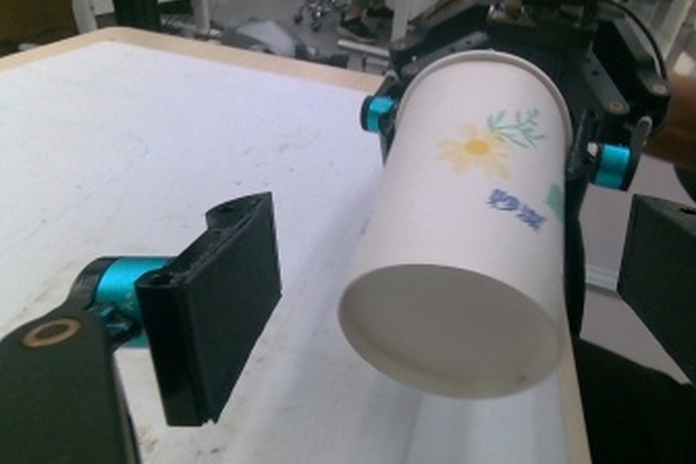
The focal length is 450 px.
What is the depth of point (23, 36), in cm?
203.4
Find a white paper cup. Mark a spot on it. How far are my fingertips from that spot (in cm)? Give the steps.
Where the fingertips would meet: pixel (447, 243), depth ≈ 11.4 cm
White paper cup: pixel (449, 306), depth ≈ 10.0 cm
Ahead = object depth − fingertip depth = 10.0 − 11.4 = -1.4 cm
Right of the fingertips ≈ -0.1 cm
Down from the fingertips ≈ 1.3 cm
Total distance = √(ahead² + right² + down²) = √((-1.4)² + (-0.1)² + 1.3²) = 1.9 cm
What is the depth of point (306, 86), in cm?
50.0
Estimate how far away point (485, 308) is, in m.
0.098
